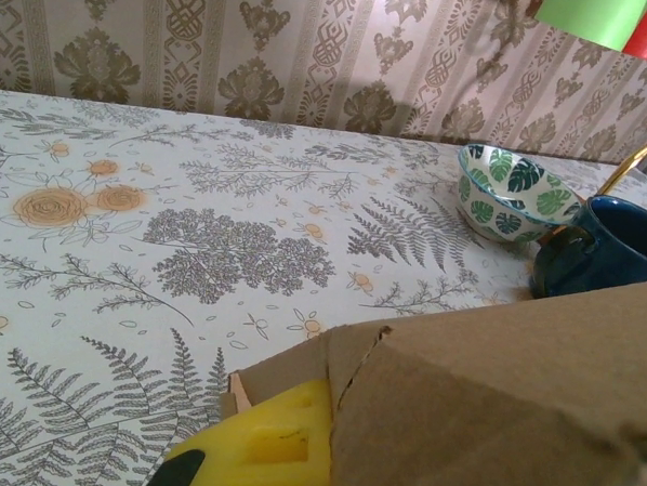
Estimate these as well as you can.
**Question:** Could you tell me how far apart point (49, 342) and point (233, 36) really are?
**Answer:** ~12.4 in

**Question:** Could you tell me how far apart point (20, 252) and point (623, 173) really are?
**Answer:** ~19.5 in

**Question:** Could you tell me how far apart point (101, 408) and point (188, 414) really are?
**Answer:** ~1.5 in

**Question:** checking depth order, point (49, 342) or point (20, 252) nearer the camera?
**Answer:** Point (49, 342)

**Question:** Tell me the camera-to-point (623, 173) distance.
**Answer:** ~15.7 in

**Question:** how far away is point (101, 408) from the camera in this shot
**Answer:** ~7.6 in

